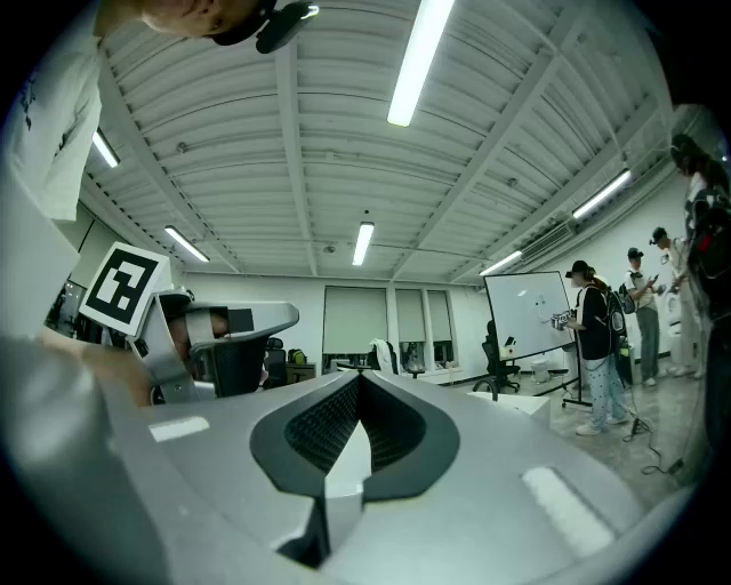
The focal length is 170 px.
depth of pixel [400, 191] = 1992 mm
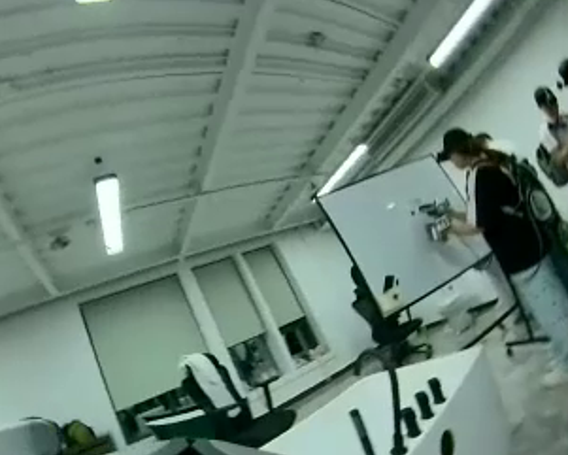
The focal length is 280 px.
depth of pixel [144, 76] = 1753 mm
